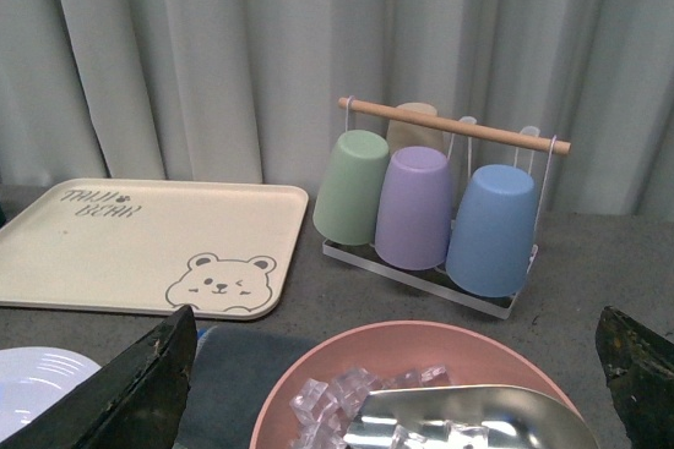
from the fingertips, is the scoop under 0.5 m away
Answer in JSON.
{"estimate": true}

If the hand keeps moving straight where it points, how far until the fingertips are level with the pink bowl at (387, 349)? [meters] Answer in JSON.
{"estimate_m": 0.187}

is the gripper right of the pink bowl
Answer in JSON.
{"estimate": false}

